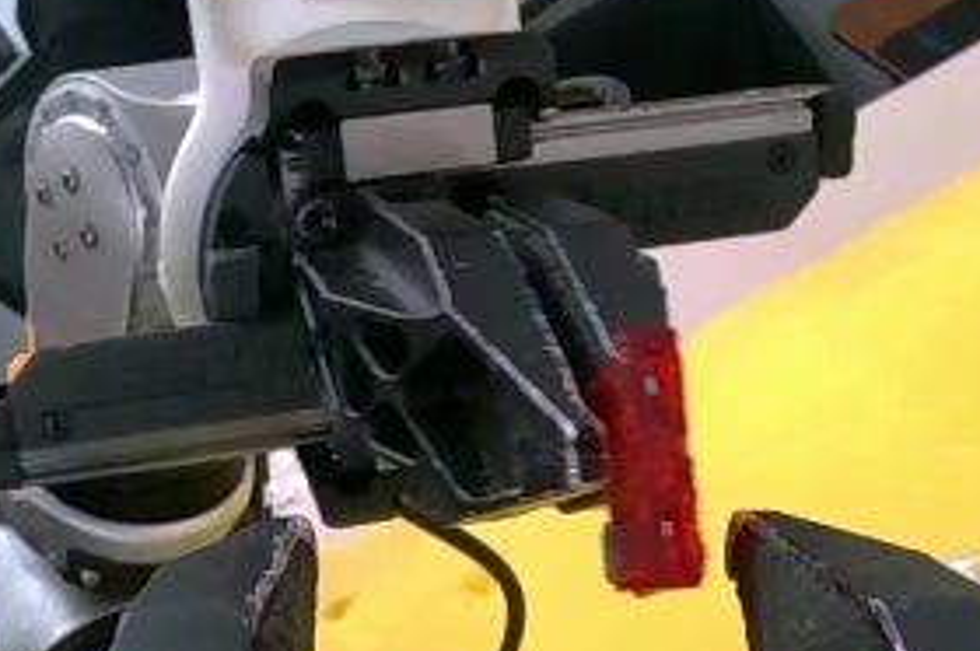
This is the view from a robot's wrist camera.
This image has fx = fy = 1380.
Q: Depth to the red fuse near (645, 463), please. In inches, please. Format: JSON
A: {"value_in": 4.2}
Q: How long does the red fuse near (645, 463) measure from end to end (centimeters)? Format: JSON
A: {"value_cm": 2.2}
